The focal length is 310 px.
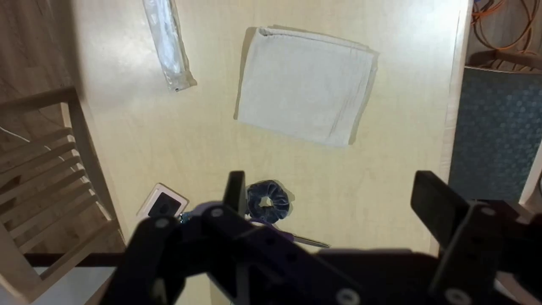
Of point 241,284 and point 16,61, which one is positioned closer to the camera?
point 241,284

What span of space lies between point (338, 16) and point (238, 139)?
29.8 centimetres

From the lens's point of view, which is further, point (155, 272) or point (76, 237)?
point (76, 237)

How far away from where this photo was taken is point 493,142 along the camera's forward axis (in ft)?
2.895

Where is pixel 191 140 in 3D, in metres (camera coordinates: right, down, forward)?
(-0.171, -0.028, 0.655)

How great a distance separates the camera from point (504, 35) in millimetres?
1200

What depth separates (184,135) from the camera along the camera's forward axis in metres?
0.653

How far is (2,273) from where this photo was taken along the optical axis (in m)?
0.705

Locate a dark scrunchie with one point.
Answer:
(267, 202)

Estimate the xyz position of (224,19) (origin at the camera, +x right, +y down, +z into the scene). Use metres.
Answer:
(-0.086, -0.239, 0.556)

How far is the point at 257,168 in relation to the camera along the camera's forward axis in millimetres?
665

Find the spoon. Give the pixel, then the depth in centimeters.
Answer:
[166,42], 56.9 centimeters

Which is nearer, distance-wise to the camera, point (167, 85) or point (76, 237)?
point (167, 85)

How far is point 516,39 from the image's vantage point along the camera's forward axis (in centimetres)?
119.6

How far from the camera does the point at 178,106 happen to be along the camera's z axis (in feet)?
2.064

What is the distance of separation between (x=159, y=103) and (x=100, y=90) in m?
0.125

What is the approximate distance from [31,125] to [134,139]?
1.289 m

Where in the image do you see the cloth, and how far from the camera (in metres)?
[306,86], 0.575 metres

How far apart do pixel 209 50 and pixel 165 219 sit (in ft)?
1.719

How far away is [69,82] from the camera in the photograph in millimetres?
1443
